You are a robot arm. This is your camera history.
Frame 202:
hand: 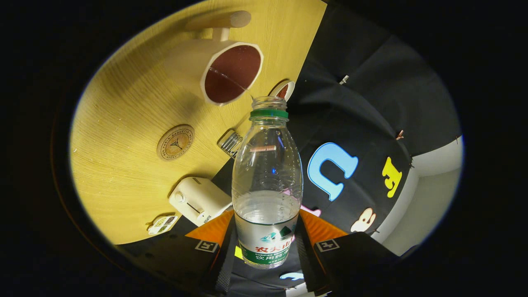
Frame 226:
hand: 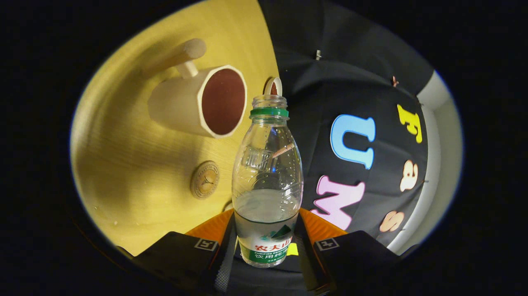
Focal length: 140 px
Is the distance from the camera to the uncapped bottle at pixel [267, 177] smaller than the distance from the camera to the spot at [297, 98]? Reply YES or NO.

YES

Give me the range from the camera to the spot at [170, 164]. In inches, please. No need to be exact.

7 inches

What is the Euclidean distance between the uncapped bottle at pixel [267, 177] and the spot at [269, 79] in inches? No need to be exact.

25 inches

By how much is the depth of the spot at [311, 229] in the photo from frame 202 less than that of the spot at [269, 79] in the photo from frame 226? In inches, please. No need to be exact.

18 inches

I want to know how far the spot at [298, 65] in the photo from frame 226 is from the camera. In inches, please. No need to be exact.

30 inches

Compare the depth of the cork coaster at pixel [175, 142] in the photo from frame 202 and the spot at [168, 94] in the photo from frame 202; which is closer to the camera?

the spot at [168, 94] in the photo from frame 202

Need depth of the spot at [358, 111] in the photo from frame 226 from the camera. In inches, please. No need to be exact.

26 inches

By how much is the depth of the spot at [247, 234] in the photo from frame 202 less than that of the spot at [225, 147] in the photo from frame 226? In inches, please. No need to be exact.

9 inches

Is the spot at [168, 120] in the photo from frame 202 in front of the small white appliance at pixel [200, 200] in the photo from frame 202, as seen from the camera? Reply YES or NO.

YES

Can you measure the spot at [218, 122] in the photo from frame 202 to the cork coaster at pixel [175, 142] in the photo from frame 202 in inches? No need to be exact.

6 inches

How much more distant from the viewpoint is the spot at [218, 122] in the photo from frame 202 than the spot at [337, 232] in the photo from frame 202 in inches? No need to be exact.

10 inches

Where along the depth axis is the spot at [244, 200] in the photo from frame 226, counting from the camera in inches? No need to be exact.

4 inches

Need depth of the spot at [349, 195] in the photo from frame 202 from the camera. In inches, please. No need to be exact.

27 inches

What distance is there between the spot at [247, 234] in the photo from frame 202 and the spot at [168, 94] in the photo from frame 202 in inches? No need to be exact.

9 inches

